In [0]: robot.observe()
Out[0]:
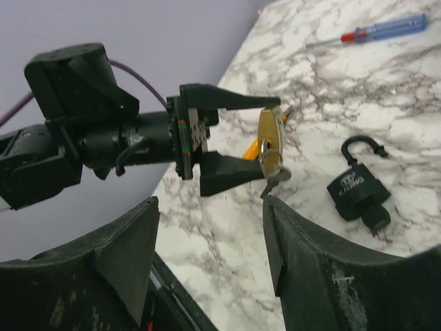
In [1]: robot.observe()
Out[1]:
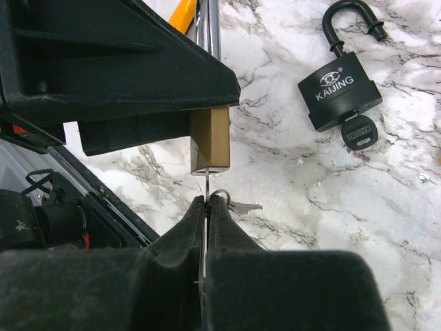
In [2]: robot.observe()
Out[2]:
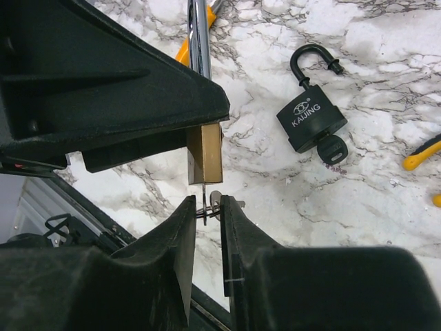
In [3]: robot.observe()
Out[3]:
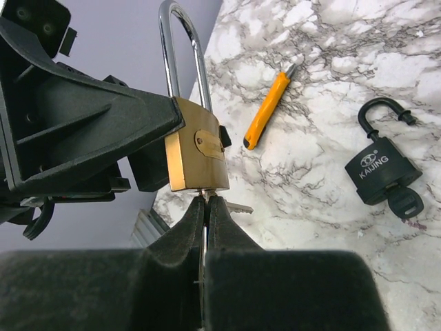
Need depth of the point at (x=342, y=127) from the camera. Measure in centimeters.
33.2
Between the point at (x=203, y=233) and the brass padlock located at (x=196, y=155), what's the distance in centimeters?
4.6
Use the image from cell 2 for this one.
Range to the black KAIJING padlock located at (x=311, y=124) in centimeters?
26.4
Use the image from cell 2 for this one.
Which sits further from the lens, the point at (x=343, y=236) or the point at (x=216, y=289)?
point at (x=216, y=289)
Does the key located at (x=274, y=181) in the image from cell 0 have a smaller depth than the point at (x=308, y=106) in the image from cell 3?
yes
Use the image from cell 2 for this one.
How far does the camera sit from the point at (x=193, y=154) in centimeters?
13.4
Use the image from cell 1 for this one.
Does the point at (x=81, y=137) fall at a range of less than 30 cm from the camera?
yes
